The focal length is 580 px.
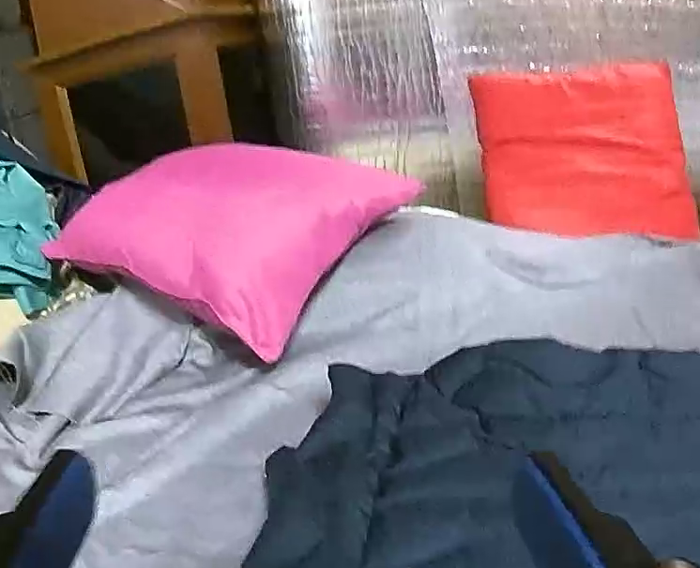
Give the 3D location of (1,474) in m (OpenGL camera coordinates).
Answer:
(-0.356, -0.197, -0.491)

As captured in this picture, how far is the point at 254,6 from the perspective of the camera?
42.38 inches

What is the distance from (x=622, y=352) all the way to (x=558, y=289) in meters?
0.283

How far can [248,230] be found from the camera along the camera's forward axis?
657 mm

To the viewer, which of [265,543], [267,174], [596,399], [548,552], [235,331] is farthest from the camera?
[267,174]

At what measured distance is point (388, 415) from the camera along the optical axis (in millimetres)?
443

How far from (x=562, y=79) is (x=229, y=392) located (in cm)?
81.2

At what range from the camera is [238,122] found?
41.32 inches

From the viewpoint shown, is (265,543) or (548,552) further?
(265,543)

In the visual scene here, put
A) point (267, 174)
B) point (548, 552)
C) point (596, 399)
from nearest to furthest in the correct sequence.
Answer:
point (548, 552)
point (596, 399)
point (267, 174)

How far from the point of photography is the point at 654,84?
0.914 meters

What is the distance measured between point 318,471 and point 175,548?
0.456ft

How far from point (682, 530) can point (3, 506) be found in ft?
1.849

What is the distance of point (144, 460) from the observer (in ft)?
1.672

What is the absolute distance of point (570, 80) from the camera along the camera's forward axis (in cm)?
96.2

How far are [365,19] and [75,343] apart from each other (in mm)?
790

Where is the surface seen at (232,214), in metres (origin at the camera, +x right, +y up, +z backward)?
(-0.139, 0.083, -0.669)

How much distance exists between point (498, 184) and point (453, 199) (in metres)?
0.215

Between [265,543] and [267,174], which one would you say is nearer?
[265,543]

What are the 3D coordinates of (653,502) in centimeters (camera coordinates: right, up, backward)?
(19.9, -13.8, -31.5)

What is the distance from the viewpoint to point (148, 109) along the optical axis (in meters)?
1.005

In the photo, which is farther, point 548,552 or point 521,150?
point 521,150

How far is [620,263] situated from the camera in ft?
2.462
